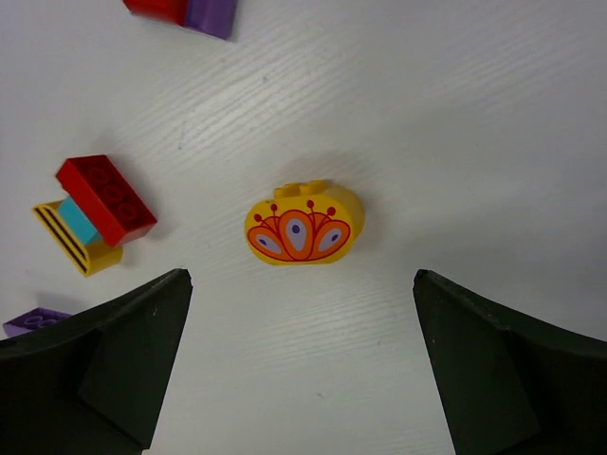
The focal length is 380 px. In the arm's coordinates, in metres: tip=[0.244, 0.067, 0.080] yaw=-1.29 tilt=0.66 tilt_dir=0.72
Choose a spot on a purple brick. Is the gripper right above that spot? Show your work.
Purple brick: at (210, 16)
Spot straight below the gripper: (332, 241)
Gap right in the image ≈ -0.073 m
Gap up in the image ≈ 0.117 m
Image right, in the arm's axes = (cos(yaw), sin(yaw)) = (cos(-1.29), sin(-1.29)) = (0.277, -0.961)
Image up, in the arm's axes = (-sin(yaw), cos(yaw)) = (0.961, 0.277)
Move = gap right × image right + gap up × image up = -0.073 × (0.277, -0.961) + 0.117 × (0.961, 0.277) = (0.092, 0.103) m
New position = tip + move = (0.244, 0.067) + (0.092, 0.103) = (0.336, 0.170) m
Distance to move = √(0.092² + 0.103²) = 0.138 m
Lined up (within 0.02 m)? 0.138 ≥ 0.02, so no
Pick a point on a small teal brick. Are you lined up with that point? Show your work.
Small teal brick: at (68, 210)
Spot straight below the gripper: (332, 241)
Gap right in the image ≈ -0.183 m
Gap up in the image ≈ 0.006 m
Image right, in the arm's axes = (cos(yaw), sin(yaw)) = (cos(-1.29), sin(-1.29)) = (0.277, -0.961)
Image up, in the arm's axes = (-sin(yaw), cos(yaw)) = (0.961, 0.277)
Move = gap right × image right + gap up × image up = -0.183 × (0.277, -0.961) + 0.006 × (0.961, 0.277) = (-0.045, 0.178) m
New position = tip + move = (0.244, 0.067) + (-0.045, 0.178) = (0.199, 0.245) m
Distance to move = √((-0.045)² + 0.178²) = 0.184 m
Lined up (within 0.02 m)? 0.184 ≥ 0.02, so no
